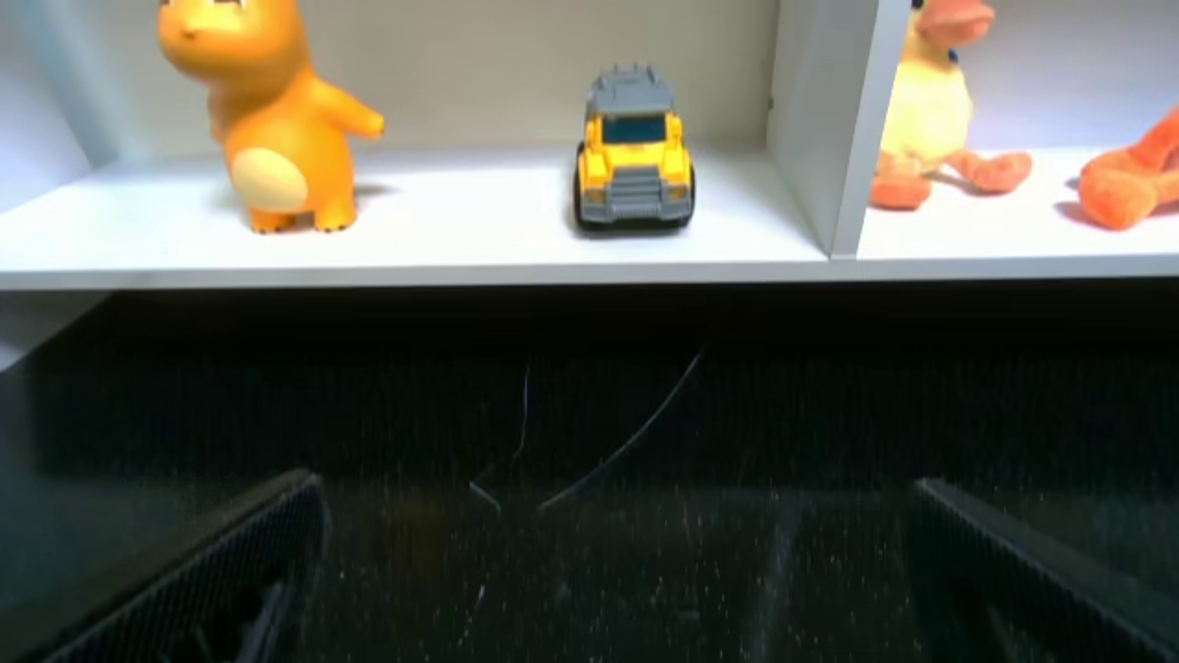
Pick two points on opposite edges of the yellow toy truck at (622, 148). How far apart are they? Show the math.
Actual span: about 5.4 cm
Edges: (579, 148), (686, 148)
Span in the image = 686 - 579 = 107 px
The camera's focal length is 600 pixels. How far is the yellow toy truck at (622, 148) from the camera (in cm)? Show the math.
Distance from the camera = focal length * actual span / span in the image = 600 * 5.4 / 107 = 30.3 cm
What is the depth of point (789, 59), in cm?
36.2
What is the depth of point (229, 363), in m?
0.398
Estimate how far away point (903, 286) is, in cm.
44.0
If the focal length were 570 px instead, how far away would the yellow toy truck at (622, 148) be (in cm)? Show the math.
Distance from the camera = focal length * actual span / span in the image = 570 * 5.4 / 107 = 28.8 cm
